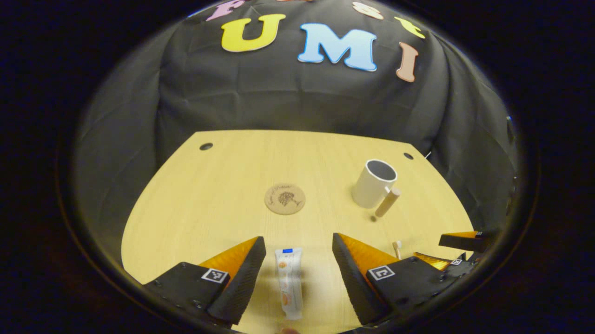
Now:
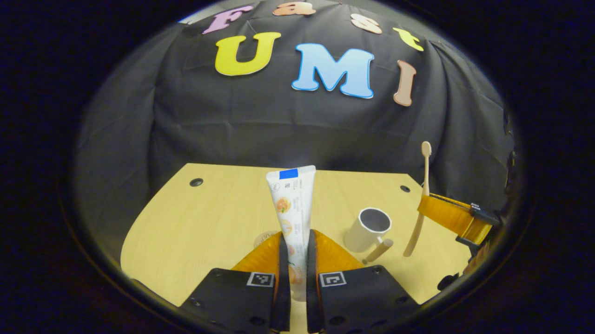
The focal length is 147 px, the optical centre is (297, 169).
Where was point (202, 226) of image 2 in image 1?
[214, 181]
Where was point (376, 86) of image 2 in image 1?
[379, 61]
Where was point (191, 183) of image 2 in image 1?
[201, 148]
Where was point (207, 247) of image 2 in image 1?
[218, 200]
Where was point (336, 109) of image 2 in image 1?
[341, 79]
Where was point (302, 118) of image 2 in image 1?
[309, 86]
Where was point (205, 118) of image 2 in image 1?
[212, 90]
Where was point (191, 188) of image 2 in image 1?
[201, 152]
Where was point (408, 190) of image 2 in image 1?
[411, 157]
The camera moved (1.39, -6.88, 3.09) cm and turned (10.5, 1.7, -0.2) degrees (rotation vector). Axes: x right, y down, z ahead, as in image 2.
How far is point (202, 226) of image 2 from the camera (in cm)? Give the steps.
Match in image 1: (214, 181)
Lens distortion: too large to triangulate
Depth ≈ 29.8 cm
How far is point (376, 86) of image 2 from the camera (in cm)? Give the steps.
Match in image 1: (379, 61)
Lens distortion: too large to triangulate
Depth ≈ 59.6 cm
